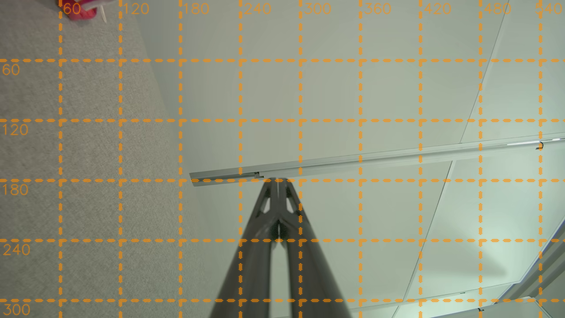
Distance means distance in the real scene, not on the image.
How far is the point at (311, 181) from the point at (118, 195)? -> 66.6 cm
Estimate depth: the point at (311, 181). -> 81.8 cm
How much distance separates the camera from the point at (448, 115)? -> 72.3 cm
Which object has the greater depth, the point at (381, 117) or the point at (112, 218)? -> the point at (381, 117)
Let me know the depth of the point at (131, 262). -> 21.4 cm
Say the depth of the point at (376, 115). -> 70.1 cm
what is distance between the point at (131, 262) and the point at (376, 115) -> 72.0 cm
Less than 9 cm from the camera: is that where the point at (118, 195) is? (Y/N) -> N
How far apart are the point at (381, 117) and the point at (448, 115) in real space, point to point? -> 24.1 cm
